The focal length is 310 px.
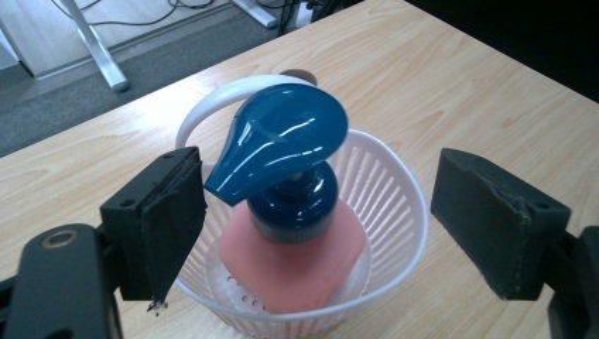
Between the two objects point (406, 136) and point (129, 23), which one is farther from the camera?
point (129, 23)

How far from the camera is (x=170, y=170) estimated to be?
83mm

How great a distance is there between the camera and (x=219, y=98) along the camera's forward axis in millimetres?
137

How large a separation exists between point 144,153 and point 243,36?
1393mm

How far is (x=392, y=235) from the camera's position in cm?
18.4

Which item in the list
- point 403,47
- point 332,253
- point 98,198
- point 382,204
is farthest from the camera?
point 403,47

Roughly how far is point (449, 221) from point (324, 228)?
0.048m

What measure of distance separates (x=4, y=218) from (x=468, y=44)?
20.96 inches

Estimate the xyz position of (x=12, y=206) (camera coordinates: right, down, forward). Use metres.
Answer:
(-0.245, 0.032, 0.259)

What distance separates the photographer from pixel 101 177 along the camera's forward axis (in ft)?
0.908

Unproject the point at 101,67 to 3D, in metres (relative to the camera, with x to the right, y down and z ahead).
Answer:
(-0.851, -0.440, 1.303)

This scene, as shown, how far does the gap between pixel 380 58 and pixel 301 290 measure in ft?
1.075

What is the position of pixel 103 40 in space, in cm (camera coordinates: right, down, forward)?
(-94.5, -62.6, 146.8)

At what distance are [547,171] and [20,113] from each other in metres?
1.616

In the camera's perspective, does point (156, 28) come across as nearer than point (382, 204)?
No

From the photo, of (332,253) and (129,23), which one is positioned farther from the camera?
(129,23)

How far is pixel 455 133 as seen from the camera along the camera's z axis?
1.027 feet

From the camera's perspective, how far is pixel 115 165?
0.284m

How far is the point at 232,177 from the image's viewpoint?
2.72 inches

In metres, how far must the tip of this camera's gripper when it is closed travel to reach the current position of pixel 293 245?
0.035

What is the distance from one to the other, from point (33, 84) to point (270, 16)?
1.107 m

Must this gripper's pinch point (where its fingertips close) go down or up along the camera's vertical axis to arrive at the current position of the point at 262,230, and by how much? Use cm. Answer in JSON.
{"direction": "down", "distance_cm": 2.3}

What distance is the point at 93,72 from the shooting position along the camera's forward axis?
1.335 meters

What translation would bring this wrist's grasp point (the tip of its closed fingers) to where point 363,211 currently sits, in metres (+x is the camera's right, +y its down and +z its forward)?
(0.034, 0.027, 0.100)

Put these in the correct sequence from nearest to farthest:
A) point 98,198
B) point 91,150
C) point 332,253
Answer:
point 332,253 < point 98,198 < point 91,150

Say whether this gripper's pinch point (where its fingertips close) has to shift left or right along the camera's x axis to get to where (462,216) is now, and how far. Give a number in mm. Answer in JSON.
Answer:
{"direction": "right", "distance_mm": 37}

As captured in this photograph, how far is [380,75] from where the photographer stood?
0.363m
